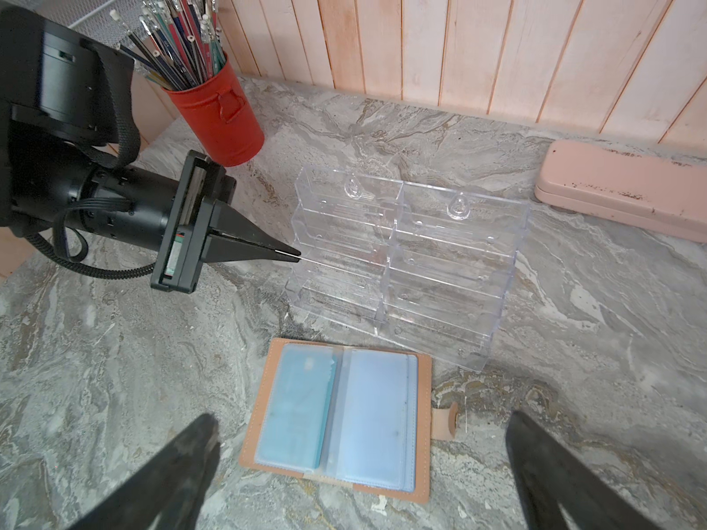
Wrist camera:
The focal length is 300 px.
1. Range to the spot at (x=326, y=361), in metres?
Approximately 0.284 m
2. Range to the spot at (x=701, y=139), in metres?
Approximately 0.341 m
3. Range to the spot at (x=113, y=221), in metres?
Approximately 0.214 m
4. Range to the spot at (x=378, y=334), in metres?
Approximately 0.298 m
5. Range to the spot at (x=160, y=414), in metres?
Approximately 0.300 m
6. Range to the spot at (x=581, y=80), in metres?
Approximately 0.358 m
